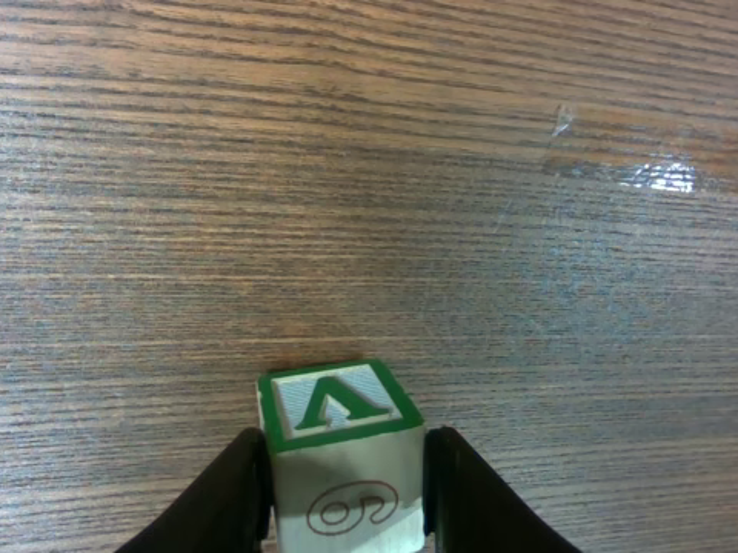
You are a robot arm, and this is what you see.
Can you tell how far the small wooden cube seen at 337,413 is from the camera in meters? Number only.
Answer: 0.096
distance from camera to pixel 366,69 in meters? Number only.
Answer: 0.111
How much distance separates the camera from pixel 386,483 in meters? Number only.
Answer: 0.091
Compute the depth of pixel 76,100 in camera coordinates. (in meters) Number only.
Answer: 0.097
